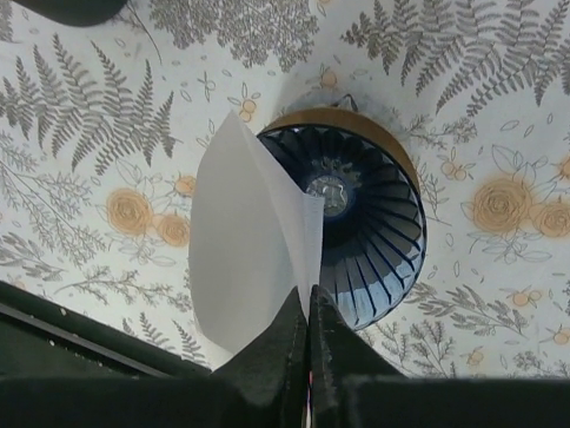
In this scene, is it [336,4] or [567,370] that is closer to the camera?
[336,4]

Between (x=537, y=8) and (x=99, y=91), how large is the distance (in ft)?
1.023

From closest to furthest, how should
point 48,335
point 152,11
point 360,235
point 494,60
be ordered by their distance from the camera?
point 360,235
point 494,60
point 152,11
point 48,335

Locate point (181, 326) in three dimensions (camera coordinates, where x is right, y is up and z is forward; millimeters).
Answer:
(-90, -99, 408)

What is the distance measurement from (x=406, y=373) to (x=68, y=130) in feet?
1.202

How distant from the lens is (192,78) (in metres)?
0.345

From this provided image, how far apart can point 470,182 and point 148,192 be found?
9.75 inches

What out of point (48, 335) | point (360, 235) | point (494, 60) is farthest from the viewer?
point (48, 335)

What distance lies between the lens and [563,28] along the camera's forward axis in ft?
0.949

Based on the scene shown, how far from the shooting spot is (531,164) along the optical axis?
315mm

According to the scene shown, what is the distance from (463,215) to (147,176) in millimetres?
245

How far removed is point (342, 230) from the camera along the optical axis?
23.8 cm

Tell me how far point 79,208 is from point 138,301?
93 mm

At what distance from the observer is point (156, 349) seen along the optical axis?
16.71 inches

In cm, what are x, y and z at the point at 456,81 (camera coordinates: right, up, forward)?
(11.6, 9.0, 31.0)

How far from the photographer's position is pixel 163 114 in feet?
1.171

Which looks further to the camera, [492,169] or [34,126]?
[34,126]

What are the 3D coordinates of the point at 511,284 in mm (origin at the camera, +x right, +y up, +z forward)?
(174, -54, 342)

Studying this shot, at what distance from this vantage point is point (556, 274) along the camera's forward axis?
333 millimetres

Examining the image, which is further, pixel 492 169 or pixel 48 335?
pixel 48 335

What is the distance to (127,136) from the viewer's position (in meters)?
0.367

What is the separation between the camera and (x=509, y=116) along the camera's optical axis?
1.015ft

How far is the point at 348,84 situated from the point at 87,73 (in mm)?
195
